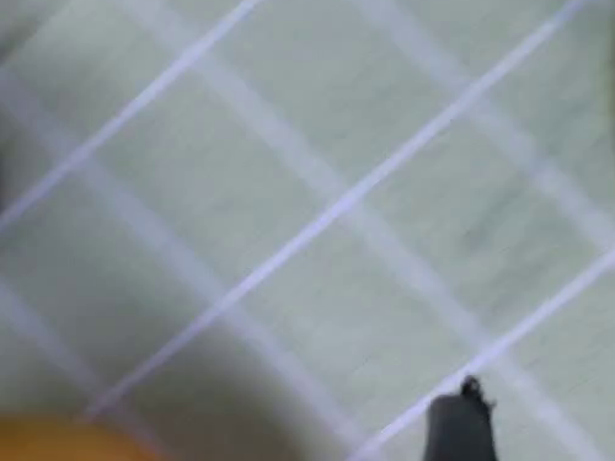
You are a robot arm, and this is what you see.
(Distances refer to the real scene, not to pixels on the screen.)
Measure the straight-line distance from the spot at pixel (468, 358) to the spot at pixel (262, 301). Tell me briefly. It's about 5.0 centimetres.
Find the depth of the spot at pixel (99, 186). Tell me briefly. Approximately 26.5 centimetres.
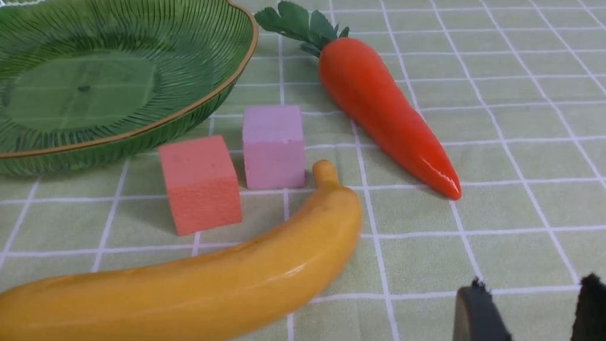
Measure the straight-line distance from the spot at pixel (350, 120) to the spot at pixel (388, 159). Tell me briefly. It's about 4.8 centimetres.
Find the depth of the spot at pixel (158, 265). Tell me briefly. Approximately 24.3 centimetres.
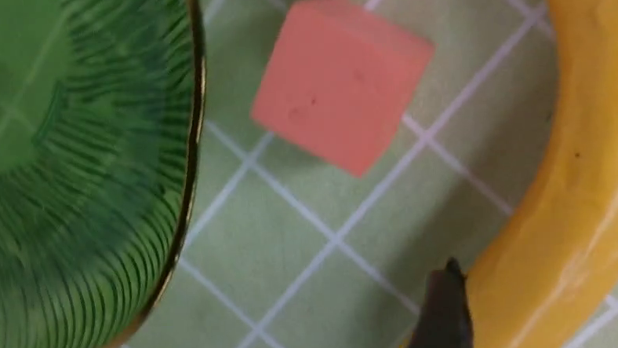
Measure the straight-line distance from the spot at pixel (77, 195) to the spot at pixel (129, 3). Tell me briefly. It's about 7.6 centimetres.
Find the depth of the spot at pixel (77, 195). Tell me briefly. Approximately 27.3 centimetres.
